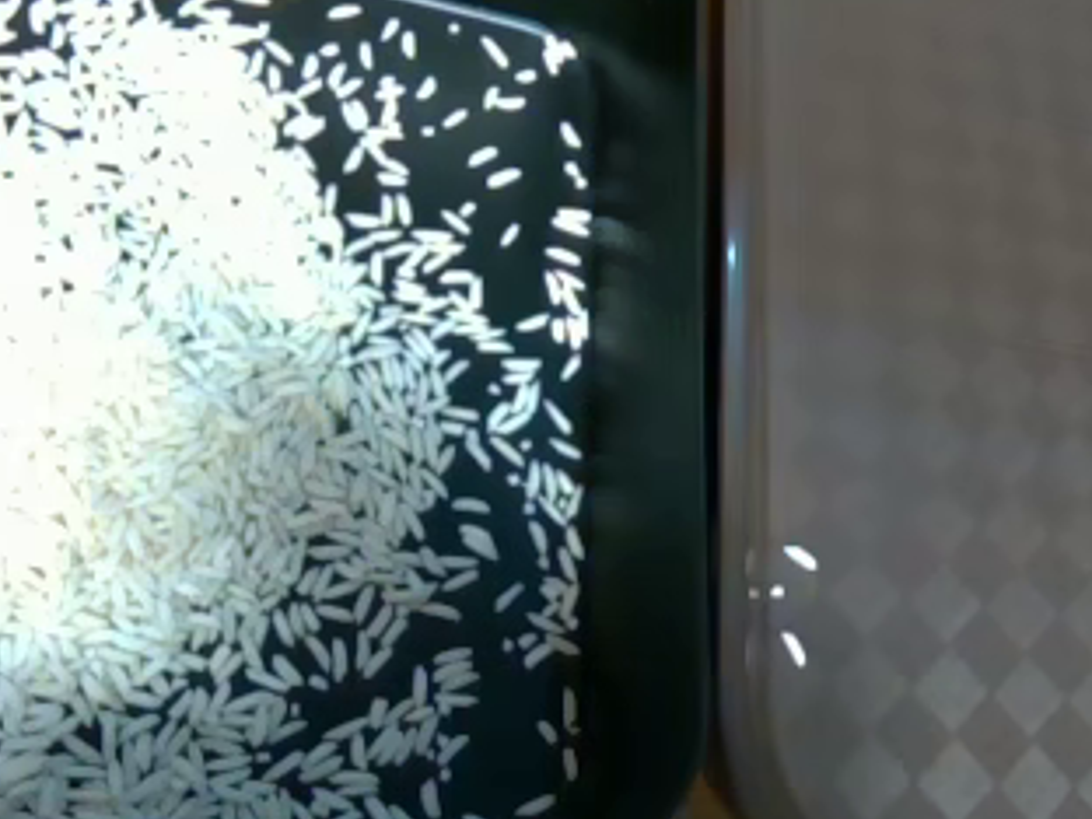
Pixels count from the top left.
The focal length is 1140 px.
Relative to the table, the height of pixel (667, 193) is 0.7in.
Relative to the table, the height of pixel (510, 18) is 0.0in.
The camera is 7.6in above the table.
